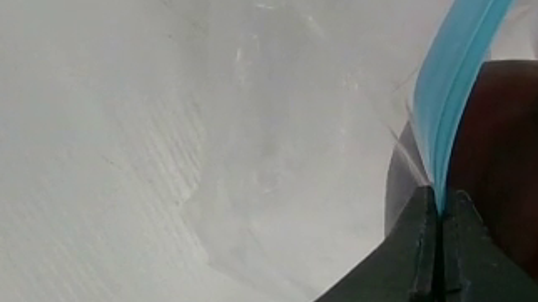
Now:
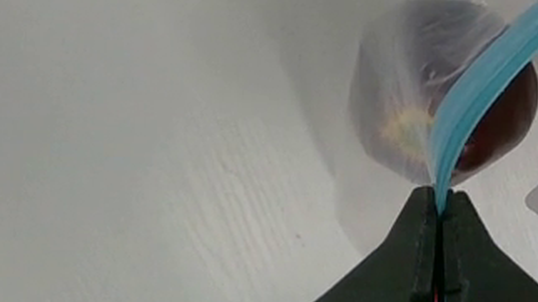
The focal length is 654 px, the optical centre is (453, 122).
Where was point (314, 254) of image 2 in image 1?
[219, 252]
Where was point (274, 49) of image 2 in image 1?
[151, 22]
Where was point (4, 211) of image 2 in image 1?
out of view
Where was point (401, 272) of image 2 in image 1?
on the gripper
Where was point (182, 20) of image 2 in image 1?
out of view
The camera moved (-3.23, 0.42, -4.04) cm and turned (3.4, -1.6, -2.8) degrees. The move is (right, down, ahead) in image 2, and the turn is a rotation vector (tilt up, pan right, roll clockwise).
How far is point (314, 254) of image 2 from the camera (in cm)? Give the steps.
In image 1: (219, 252)
Lens distortion: small
Corrected for the turn = (219, 252) rotated by (-3.4, 1.6, 2.8) degrees = (229, 280)
Shift in x = 229 - 314 = -85 px
Pixels from centre = 229 - 453 = -224 px
Depth = (focal length * move right - pixels from centre * move ahead) / shift = (654 * (-3.23) - (-224) * (-4.04)) / (-85) = (-2112.42 - 904.96) / (-85) = -3017.38 / (-85) = 35.5 cm
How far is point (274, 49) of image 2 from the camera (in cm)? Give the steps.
In image 1: (151, 22)
Lens distortion: small
Corrected for the turn = (151, 22) rotated by (-3.4, 1.6, 2.8) degrees = (179, 49)
Shift in x = 179 - 274 = -95 px
Pixels from centre = 179 - 453 = -274 px
Depth = (focal length * move right - pixels from centre * move ahead) / shift = (654 * (-3.23) - (-274) * (-4.04)) / (-95) = (-2112.42 - 1106.96) / (-95) = -3219.38 / (-95) = 33.9 cm
